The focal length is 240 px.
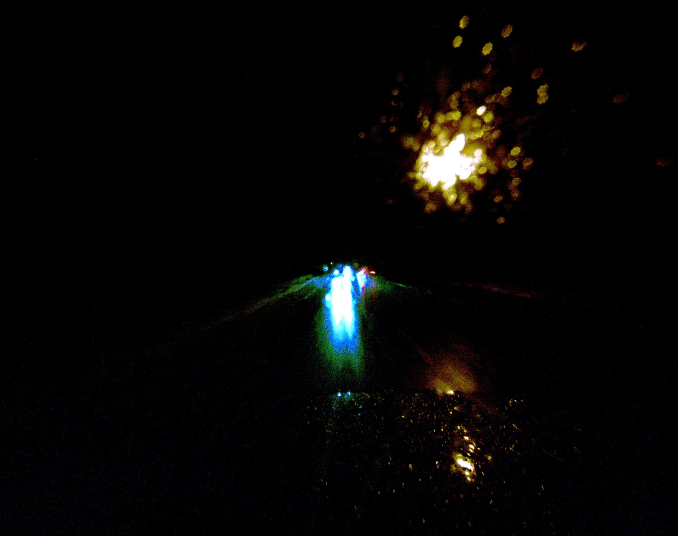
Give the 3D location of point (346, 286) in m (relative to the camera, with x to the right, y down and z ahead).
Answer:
(0.57, 1.34, 20.59)

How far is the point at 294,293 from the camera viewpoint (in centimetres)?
1570

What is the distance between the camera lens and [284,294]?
1453 cm

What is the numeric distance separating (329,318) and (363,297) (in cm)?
515

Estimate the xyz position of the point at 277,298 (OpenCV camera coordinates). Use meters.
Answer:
(-3.32, 1.45, 12.47)

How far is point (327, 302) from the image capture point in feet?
37.5

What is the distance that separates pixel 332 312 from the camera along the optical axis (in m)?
9.12

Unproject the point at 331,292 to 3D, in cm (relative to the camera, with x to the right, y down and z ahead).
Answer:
(-63, 149, 1639)

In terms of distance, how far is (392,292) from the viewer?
572 inches

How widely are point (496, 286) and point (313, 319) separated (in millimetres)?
12049

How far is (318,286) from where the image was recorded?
20396 millimetres

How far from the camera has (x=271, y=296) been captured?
12.8 metres

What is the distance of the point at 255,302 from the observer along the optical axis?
10.7m

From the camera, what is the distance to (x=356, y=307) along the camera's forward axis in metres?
9.93
